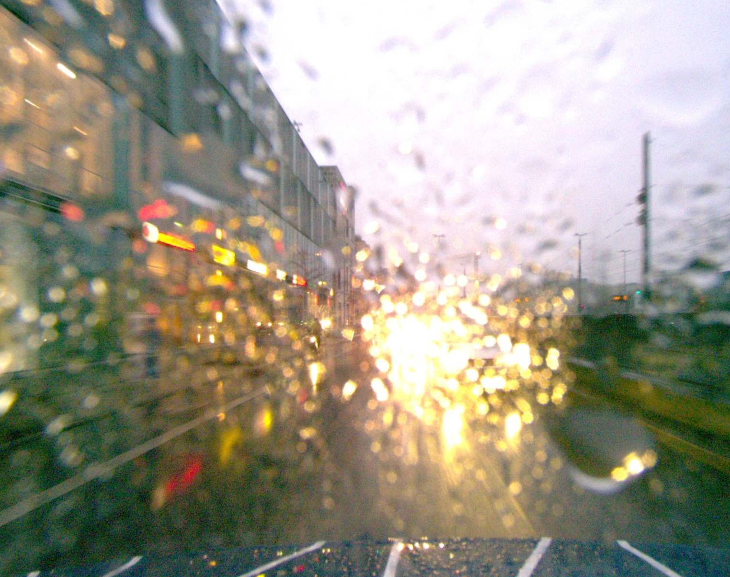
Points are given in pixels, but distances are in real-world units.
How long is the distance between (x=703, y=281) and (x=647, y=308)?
9.11 feet

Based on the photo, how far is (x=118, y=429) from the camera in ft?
22.9

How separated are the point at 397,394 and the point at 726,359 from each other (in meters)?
10.3

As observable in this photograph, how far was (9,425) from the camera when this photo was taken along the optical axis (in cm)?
625

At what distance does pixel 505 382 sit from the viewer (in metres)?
9.55

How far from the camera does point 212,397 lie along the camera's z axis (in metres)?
9.80

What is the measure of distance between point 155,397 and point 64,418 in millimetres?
2150

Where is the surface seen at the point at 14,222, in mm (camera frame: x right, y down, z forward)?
(-5178, -949, 7064)

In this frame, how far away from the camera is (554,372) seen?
9.84m

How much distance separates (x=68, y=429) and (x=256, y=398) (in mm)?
3268

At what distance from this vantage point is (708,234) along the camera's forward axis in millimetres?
14504

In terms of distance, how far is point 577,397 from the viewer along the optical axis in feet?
25.3

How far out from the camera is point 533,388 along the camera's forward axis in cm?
952

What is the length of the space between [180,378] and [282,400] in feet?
17.0

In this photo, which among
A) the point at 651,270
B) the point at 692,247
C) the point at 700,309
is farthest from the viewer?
the point at 651,270

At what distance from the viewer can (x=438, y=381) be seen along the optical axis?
33.4 ft

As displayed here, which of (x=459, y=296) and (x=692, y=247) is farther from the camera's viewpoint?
(x=692, y=247)

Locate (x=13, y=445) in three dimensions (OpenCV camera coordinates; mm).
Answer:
(-4903, 2226, 6426)

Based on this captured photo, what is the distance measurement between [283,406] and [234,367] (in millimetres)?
7703

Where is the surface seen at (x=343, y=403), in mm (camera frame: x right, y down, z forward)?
(-380, 2277, 8485)

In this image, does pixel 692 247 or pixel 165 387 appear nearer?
pixel 165 387

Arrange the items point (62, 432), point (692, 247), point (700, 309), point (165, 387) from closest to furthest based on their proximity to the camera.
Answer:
point (62, 432) → point (165, 387) → point (692, 247) → point (700, 309)

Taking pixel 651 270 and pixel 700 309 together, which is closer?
pixel 700 309
